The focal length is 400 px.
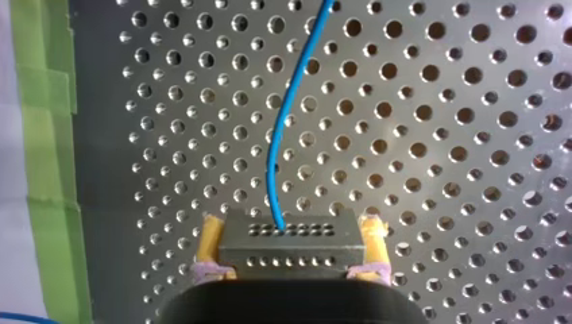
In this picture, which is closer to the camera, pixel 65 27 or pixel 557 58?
pixel 557 58

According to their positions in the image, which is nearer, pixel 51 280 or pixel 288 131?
pixel 288 131

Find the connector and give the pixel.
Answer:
(290, 243)

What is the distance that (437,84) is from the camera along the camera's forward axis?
0.660 feet

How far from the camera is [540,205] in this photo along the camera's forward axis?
0.684ft

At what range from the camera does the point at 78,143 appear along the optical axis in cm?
26.2

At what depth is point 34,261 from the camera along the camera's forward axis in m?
0.300

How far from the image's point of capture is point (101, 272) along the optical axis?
29.2 cm

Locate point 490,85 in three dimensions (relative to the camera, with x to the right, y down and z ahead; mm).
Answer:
(97, -42, 196)

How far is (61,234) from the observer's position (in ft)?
0.947

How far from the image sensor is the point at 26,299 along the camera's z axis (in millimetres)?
315

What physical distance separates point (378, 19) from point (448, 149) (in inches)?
2.93

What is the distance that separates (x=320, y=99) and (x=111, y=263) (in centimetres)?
18.9

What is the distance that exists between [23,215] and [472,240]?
0.297 metres

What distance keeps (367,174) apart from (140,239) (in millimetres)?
158

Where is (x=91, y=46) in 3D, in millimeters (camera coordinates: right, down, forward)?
(-114, -74, 237)

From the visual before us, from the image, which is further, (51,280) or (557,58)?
(51,280)

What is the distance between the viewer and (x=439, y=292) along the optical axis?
23.7cm
